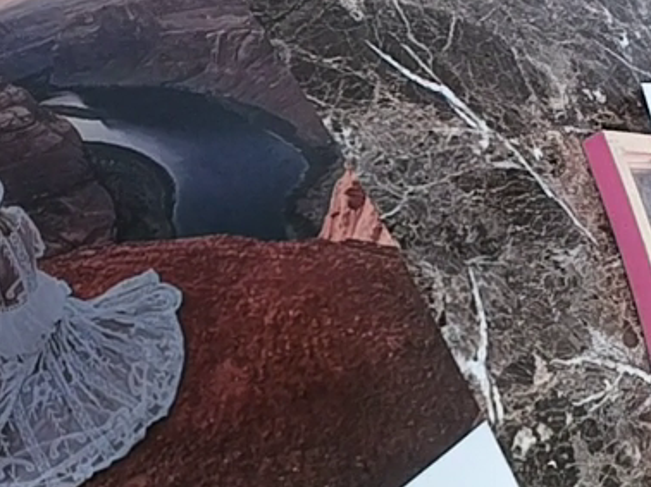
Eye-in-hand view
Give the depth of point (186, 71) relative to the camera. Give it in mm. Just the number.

232

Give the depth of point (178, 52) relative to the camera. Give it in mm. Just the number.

234

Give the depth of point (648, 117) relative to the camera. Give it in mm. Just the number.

410

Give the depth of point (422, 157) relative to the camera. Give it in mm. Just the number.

278

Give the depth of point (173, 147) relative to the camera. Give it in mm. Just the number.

217

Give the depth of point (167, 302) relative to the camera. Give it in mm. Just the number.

196

